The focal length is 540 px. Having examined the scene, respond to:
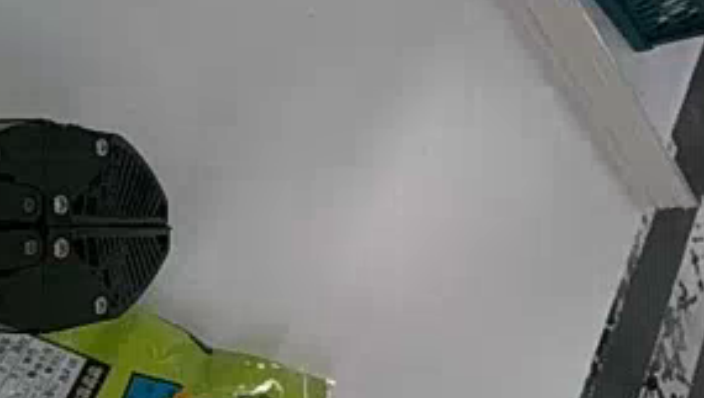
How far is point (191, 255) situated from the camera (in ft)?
0.820

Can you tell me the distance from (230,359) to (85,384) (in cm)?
6.3

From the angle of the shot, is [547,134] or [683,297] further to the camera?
[683,297]

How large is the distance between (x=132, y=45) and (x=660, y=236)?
2373 millimetres

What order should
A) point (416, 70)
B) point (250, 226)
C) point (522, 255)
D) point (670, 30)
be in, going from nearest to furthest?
point (250, 226), point (416, 70), point (522, 255), point (670, 30)

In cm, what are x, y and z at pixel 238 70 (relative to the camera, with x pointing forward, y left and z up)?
(26.8, 5.7, 6.4)

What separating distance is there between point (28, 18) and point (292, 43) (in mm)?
124

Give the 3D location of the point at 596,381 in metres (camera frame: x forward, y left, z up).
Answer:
(1.888, -0.862, -0.647)

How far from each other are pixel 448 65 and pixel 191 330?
0.231 m

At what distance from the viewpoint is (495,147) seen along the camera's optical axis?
38.5cm

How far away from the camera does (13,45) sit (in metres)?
0.210

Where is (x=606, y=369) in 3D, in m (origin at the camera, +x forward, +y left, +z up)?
(1.926, -0.914, -0.615)

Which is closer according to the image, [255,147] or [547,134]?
[255,147]

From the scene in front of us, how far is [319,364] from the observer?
0.292 m

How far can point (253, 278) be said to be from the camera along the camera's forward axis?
26.9 centimetres

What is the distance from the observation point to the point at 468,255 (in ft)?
1.198

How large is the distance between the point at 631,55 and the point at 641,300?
1.866 metres

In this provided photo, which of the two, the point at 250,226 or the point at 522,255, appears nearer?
the point at 250,226

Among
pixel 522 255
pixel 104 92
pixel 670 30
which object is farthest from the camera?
pixel 670 30

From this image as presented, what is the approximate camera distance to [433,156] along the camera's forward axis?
0.348 meters

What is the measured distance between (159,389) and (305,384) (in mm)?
76

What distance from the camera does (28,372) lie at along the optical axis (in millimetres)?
169

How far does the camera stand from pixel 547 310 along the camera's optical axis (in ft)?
1.378
